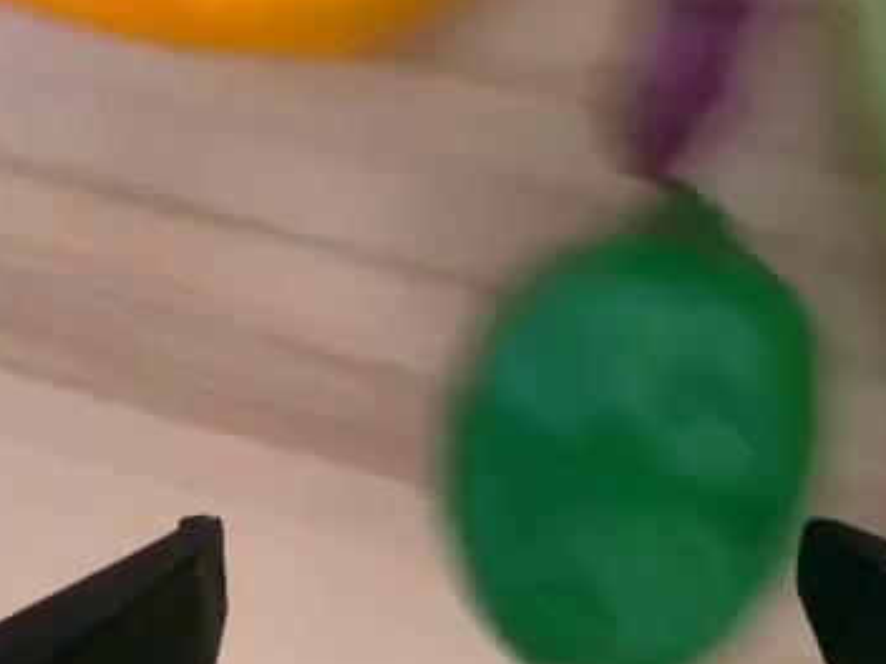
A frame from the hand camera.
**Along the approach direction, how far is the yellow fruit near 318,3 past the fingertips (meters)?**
0.044 m

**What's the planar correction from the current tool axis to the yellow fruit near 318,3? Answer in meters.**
0.030 m left, 0.071 m up

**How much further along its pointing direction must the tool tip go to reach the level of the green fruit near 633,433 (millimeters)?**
23 mm

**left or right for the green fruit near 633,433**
Right

